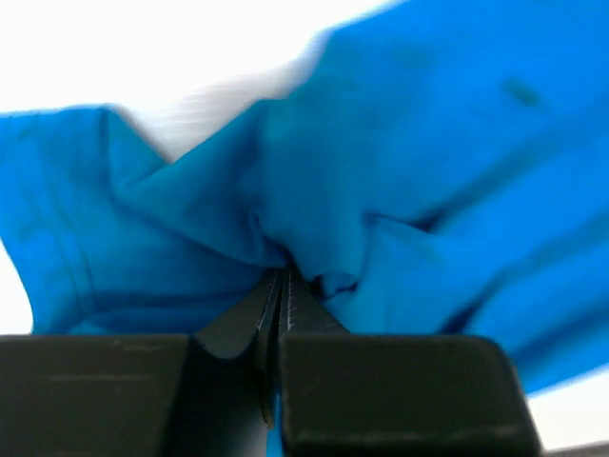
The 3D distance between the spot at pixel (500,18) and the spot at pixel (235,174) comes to 10.3 cm.
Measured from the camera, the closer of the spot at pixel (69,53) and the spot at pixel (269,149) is the spot at pixel (69,53).
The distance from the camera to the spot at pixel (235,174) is 13.6 cm.
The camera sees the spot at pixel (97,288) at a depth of 14.6 cm.
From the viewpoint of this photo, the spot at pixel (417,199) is 14.5 cm away.
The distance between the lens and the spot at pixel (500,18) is 12.1 cm.
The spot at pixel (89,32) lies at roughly 10.4 cm from the camera.
